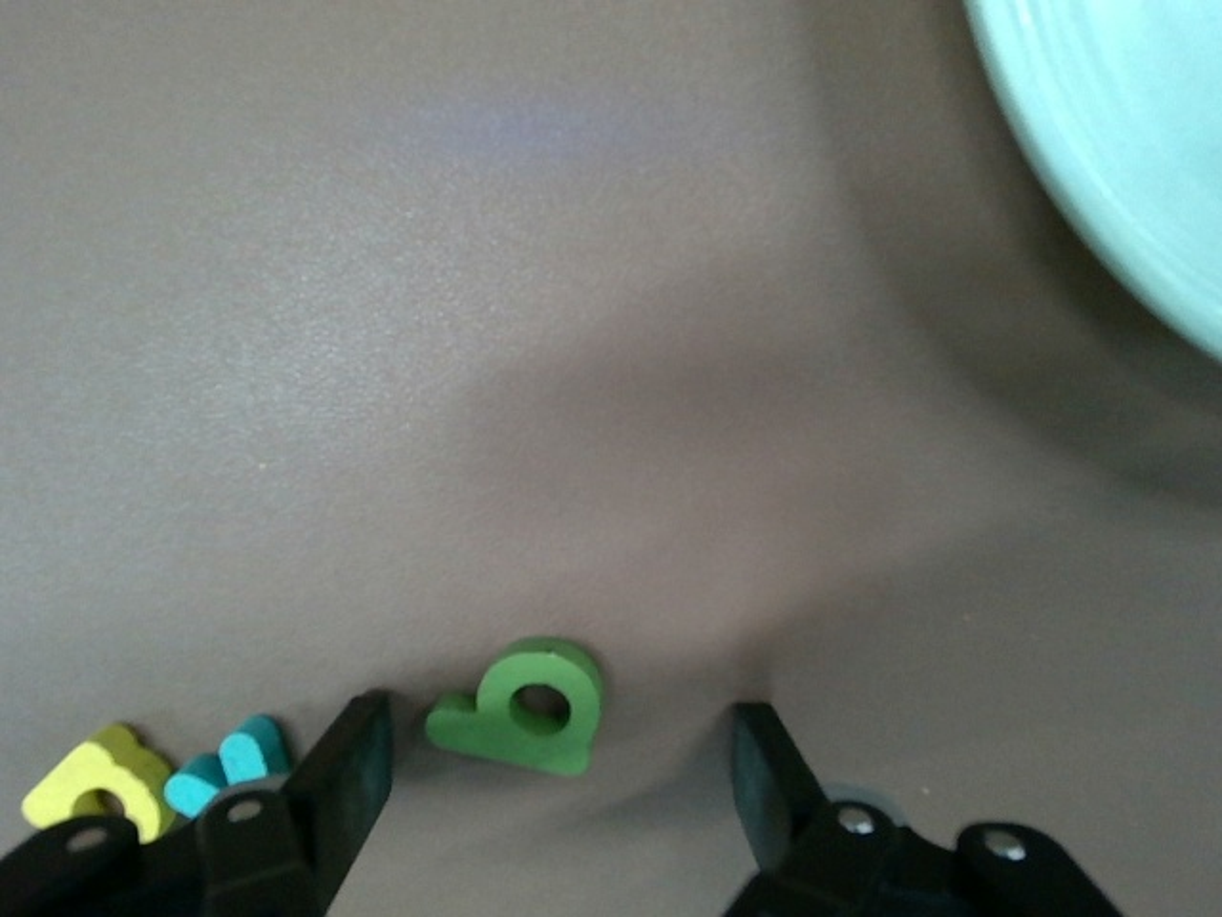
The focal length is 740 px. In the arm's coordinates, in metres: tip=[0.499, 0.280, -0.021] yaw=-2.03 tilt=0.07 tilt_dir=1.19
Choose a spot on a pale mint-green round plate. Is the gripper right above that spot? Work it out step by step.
Pale mint-green round plate: at (1110, 85)
Going straight down, the gripper lands at: (567, 730)
Offset right in the picture ≈ 0.093 m
Offset up in the picture ≈ 0.123 m
Picture right, in the arm's axes = (cos(yaw), sin(yaw)) = (cos(-2.03), sin(-2.03)) = (-0.443, -0.896)
Picture up, in the arm's axes = (-sin(yaw), cos(yaw)) = (0.896, -0.443)
Move = offset right × picture right + offset up × picture up = 0.093 × (-0.443, -0.896) + 0.123 × (0.896, -0.443) = (0.069, -0.138) m
Target = tip + move = (0.499, 0.280) + (0.069, -0.138) = (0.568, 0.142) m
Length of the move = √(0.069² + (-0.138)²) = 0.154 m
Lined up (within 0.02 m)? 0.154 ≥ 0.02, so no
